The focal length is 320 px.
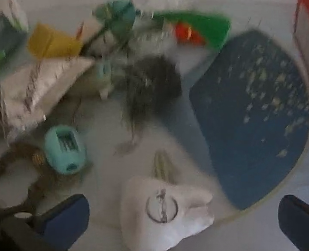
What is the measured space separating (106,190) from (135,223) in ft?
0.16

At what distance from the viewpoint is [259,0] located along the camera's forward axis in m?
0.34

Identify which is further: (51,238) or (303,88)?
(303,88)

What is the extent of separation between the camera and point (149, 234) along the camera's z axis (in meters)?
0.17

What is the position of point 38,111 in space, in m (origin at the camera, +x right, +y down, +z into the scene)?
(-0.089, -0.010, 0.234)

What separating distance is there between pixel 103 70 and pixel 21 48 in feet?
0.51

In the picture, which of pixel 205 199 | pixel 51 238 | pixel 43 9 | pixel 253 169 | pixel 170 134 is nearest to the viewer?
pixel 51 238

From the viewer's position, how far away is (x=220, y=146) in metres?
0.23

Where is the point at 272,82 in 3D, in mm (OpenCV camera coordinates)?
(101, -37, 262)

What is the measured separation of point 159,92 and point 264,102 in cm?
8.7

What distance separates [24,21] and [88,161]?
22.5cm

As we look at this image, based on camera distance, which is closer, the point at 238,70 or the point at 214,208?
the point at 214,208

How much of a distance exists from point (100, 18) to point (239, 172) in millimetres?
173

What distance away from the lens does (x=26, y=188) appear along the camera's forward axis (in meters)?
0.23

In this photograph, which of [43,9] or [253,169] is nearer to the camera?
[253,169]

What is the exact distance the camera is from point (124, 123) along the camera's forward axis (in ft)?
0.84

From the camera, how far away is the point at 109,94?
278 mm

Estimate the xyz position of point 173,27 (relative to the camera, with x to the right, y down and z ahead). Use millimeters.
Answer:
(17, -93, 294)

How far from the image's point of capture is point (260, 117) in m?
0.24

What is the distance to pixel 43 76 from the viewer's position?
0.776 ft

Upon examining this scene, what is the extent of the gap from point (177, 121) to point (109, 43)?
0.10 metres

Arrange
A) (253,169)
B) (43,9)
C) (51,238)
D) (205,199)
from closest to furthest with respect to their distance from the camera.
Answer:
(51,238) → (205,199) → (253,169) → (43,9)

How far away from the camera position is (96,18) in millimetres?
270
